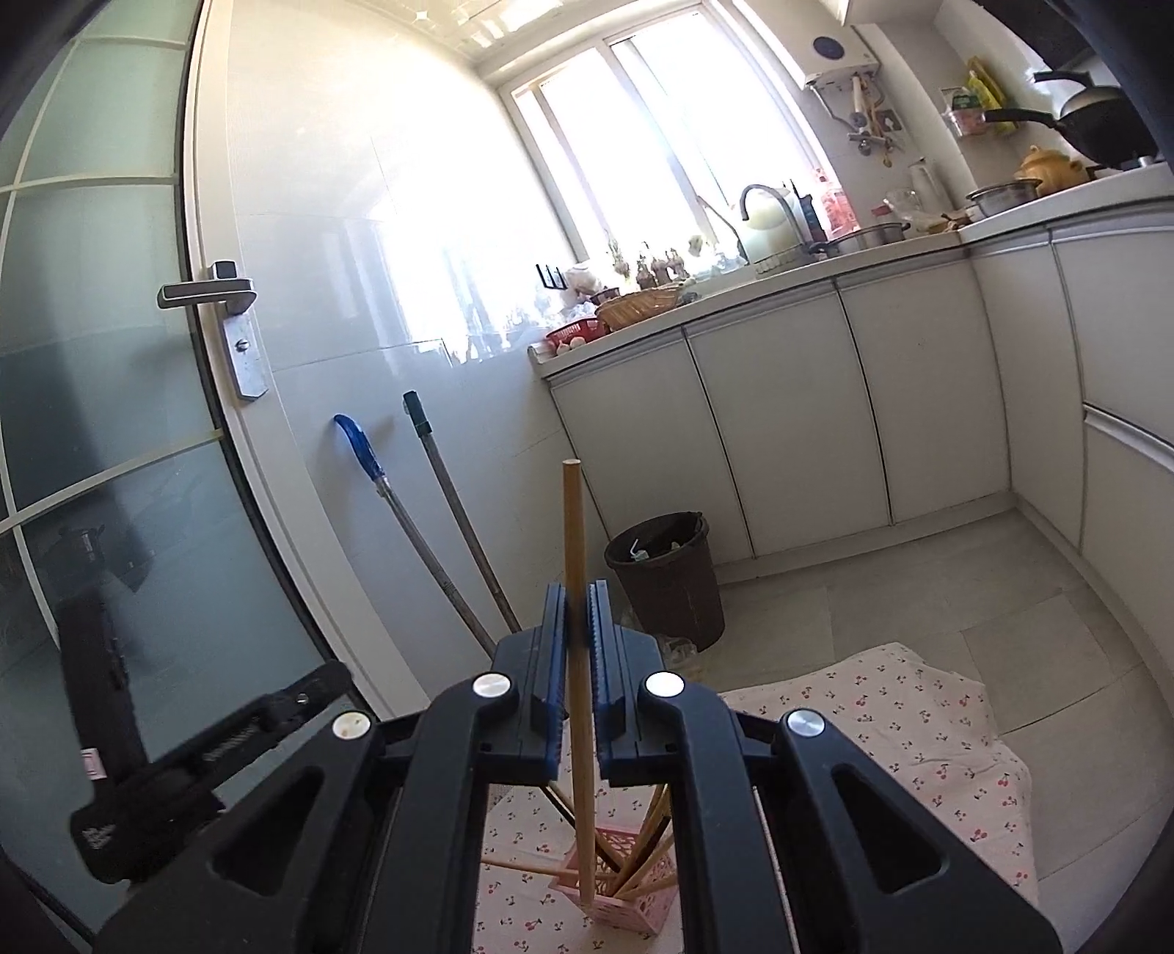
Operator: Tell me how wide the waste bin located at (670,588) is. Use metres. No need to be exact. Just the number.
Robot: 0.22
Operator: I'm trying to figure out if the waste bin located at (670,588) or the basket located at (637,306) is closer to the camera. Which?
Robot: waste bin
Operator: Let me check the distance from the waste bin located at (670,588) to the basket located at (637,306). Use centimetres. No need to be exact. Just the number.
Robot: 74
